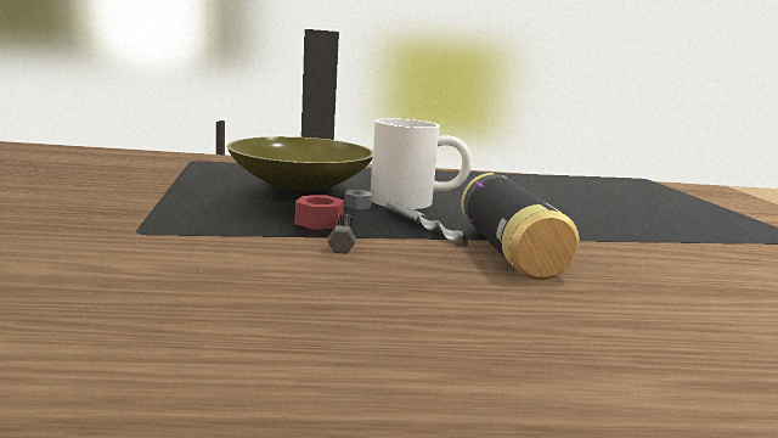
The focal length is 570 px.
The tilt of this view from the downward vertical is 74°.
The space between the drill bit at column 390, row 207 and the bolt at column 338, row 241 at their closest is 0.061 meters.
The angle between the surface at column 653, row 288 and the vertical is 90°.
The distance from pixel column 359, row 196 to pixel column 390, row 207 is 0.034 meters.
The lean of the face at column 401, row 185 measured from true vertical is 0°.
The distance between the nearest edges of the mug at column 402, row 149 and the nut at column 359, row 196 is 0.009 meters.
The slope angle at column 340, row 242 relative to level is 90°.
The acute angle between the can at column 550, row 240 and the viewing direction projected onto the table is 10°.
